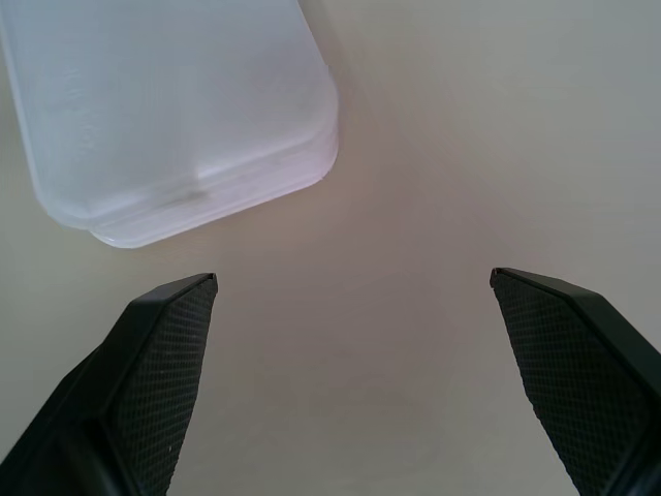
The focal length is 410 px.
Query: Does pixel (x=540, y=316) fall at a range of less than 13 cm from the camera?
Result: yes
Query: How far from pixel (x=609, y=417) is pixel (x=540, y=316)? Answer in centimeters. Round it. Number only.
Result: 2
Query: Which is the closer of the two, pixel (x=228, y=150) or pixel (x=249, y=198)?
Result: pixel (x=228, y=150)
Query: Could you tell me how far apart pixel (x=577, y=334) and pixel (x=111, y=196) really are? Answer in centimeters. Round it. Number only.
Result: 11
